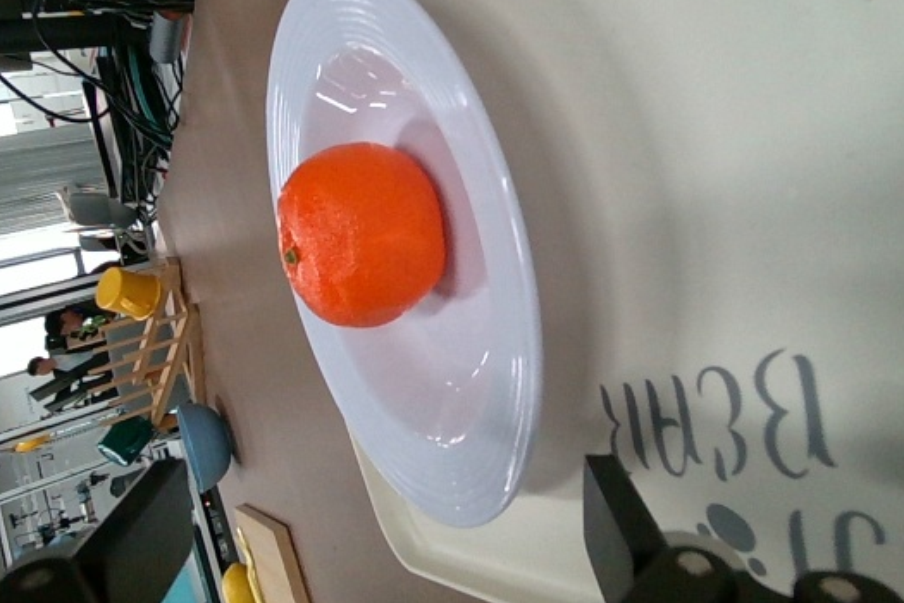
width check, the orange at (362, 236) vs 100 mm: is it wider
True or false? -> false
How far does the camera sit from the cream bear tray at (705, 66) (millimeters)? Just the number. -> 158
